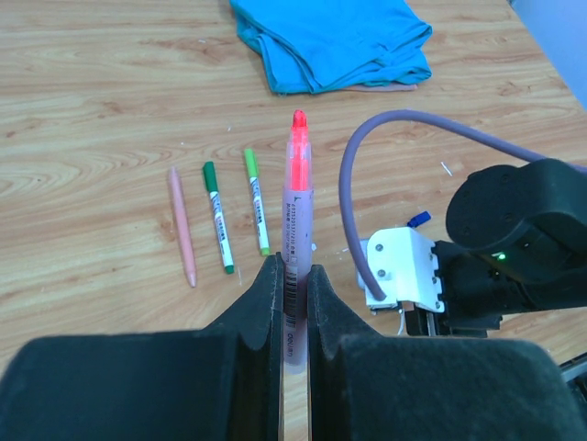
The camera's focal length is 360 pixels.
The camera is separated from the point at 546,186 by 18.8 cm.
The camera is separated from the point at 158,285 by 37.5 cm.
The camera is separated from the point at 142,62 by 48.6 cm.
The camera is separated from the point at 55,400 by 3.1 cm.
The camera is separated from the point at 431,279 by 28.6 cm.
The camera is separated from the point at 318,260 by 42.8 cm.
